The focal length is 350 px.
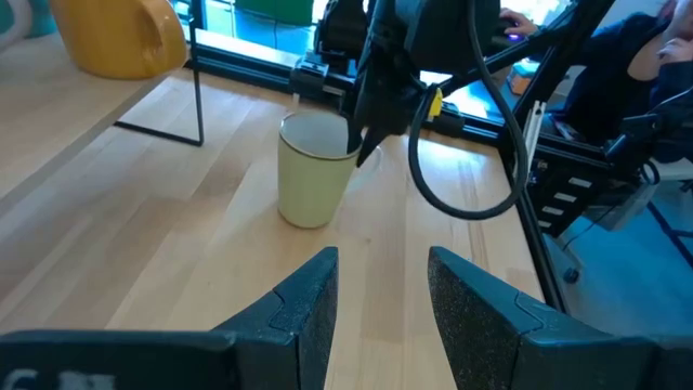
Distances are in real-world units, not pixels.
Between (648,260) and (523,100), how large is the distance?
188.4 cm

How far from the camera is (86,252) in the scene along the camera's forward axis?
1.211 feet

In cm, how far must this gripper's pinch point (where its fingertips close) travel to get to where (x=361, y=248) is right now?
34.5

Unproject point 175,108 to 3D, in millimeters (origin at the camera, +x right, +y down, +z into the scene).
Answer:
(-287, -148, 576)

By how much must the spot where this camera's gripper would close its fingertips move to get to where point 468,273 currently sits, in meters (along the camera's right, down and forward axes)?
(0.019, -0.001, -0.025)

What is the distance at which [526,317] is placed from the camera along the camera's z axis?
0.06 m

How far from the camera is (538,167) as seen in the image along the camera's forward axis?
28.16 inches

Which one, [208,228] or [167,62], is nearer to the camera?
[167,62]

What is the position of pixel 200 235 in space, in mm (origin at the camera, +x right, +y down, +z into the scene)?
(-176, 44, 414)

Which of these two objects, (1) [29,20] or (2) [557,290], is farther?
(2) [557,290]

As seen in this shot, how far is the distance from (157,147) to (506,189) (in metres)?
0.57

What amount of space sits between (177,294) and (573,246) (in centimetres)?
201.4

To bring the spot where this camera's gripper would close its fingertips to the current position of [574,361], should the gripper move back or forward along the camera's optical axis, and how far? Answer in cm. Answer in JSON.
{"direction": "back", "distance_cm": 6.3}

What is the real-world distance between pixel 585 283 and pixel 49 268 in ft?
6.46

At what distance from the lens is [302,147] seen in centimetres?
41.3

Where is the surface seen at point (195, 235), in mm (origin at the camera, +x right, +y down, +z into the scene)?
(-182, 44, 413)

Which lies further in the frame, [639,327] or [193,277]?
[639,327]

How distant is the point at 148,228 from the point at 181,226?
0.04 m

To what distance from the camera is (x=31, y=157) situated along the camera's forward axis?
25.1 cm

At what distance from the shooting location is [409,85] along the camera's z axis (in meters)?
0.32

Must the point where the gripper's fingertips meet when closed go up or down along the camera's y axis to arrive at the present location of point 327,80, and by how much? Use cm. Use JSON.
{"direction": "up", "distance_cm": 13.9}

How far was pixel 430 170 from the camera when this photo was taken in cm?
60.4

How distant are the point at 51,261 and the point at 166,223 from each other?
0.365ft

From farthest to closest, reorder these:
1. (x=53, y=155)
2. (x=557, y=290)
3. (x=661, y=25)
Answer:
(x=661, y=25)
(x=557, y=290)
(x=53, y=155)

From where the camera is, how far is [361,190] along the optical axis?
1.737ft

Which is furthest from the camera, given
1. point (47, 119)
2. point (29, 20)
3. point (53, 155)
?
point (29, 20)

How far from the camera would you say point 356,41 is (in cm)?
57.2
